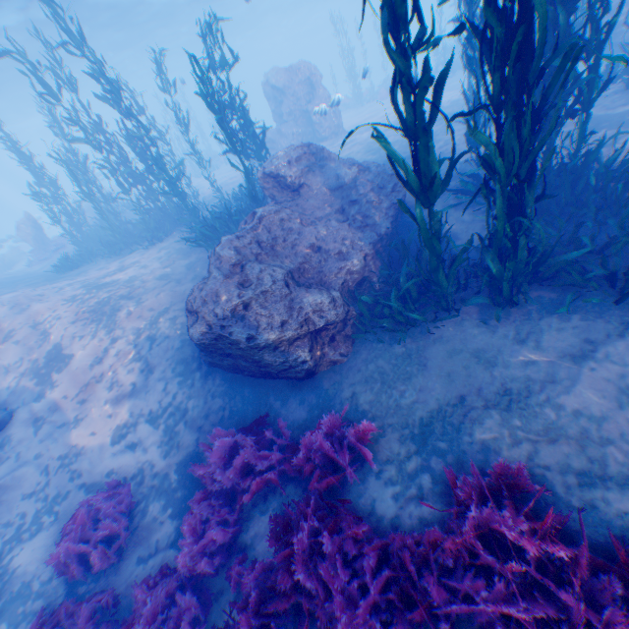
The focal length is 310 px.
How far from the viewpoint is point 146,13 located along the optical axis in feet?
89.0

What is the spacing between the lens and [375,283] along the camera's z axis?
6.82 metres

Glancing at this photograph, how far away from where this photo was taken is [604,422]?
3695 mm

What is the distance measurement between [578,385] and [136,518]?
7578mm

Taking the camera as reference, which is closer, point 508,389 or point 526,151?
point 526,151

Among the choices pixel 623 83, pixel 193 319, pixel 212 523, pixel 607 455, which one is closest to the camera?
pixel 607 455

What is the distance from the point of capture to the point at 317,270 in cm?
683

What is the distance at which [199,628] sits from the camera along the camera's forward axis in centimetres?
416

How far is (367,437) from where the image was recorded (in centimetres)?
459

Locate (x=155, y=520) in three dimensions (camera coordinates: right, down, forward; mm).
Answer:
(-2904, 3767, 5754)

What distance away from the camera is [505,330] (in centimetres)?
521

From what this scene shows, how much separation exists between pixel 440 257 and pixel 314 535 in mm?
4767

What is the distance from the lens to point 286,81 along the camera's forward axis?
1895cm

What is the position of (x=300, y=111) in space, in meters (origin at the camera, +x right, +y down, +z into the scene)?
(-0.88, -12.57, 19.48)

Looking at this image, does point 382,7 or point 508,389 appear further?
point 508,389

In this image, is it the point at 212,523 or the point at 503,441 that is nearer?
the point at 503,441

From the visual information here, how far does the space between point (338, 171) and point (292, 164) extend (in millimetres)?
1243

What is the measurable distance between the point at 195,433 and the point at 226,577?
2.72 metres

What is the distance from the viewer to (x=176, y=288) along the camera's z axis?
9.09m

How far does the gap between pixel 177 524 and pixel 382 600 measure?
400 cm

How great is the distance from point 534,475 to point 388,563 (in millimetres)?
1913

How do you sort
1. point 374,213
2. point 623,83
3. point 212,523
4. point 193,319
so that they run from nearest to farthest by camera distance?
point 212,523 → point 193,319 → point 374,213 → point 623,83

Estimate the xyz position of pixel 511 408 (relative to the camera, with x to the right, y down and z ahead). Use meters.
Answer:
(2.68, 1.28, 4.27)
